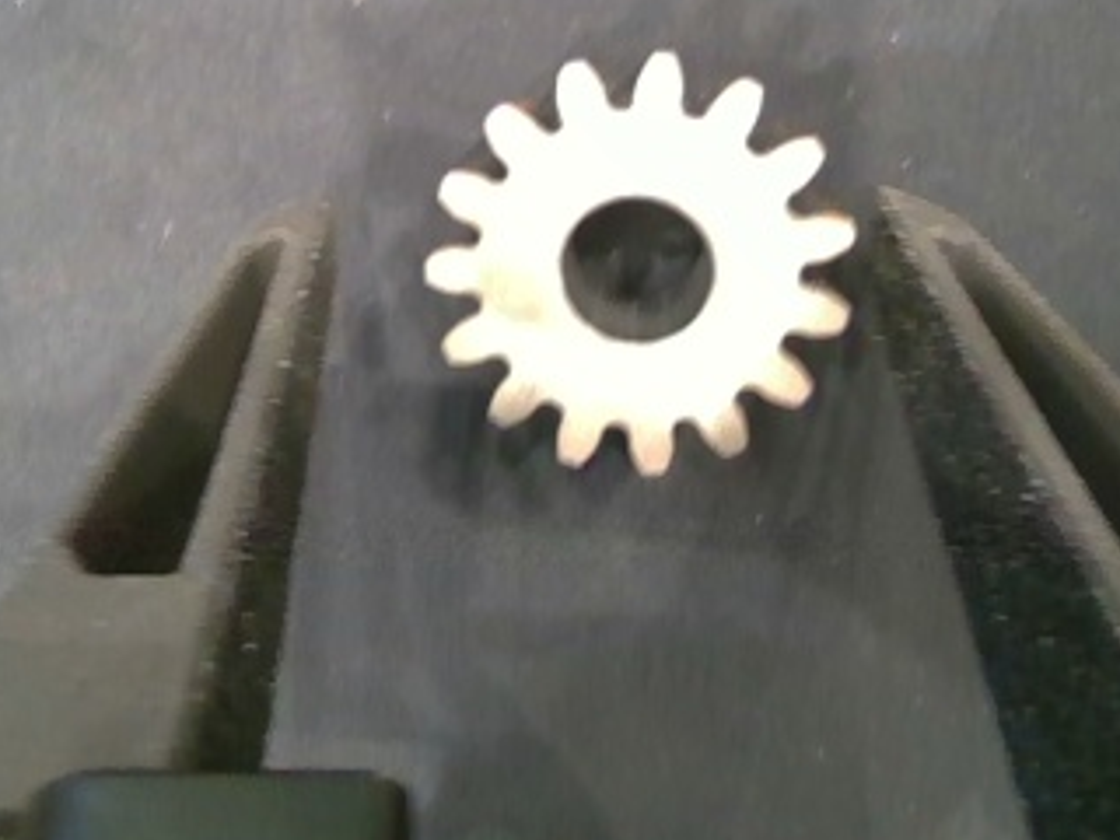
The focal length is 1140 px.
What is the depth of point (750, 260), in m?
0.12
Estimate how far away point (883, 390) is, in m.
0.14
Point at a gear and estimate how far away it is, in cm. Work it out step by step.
Location: (656, 155)
Edges: (626, 430), (656, 53)
Size in the image = sqrt((656 - 626)**2 + (430 - 53)**2) = 378 px
Physical size ~ 3.9 cm
Distance from the camera = focal length * physical size / size in the image = 1140 * 3.9 / 378 = 11.8 cm
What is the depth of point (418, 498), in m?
0.15
